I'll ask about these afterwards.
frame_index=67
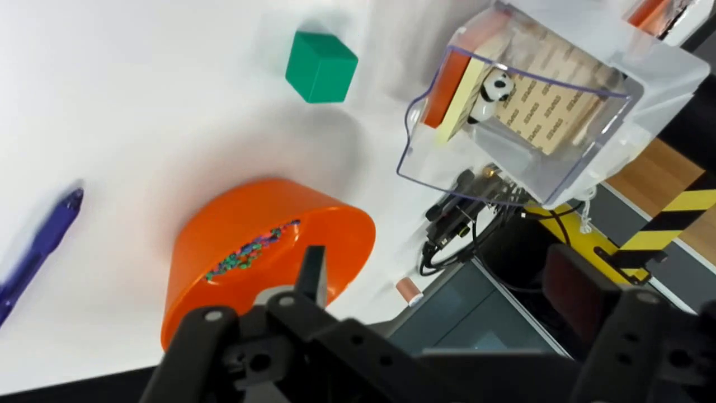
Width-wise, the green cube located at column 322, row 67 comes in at 40 mm.
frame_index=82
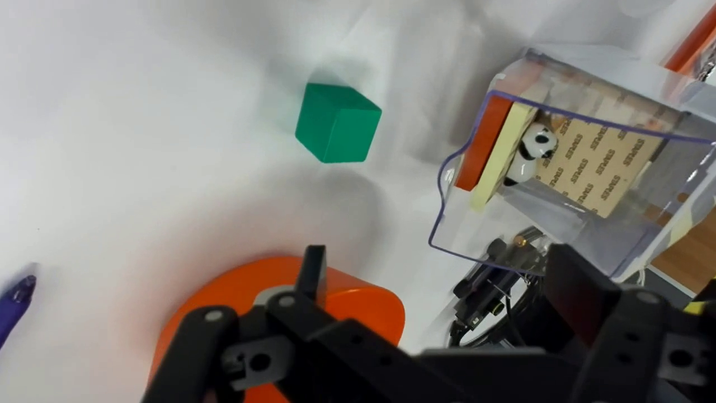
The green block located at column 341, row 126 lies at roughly 195 mm from the camera.
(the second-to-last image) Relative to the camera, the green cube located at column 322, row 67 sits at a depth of 232 mm.
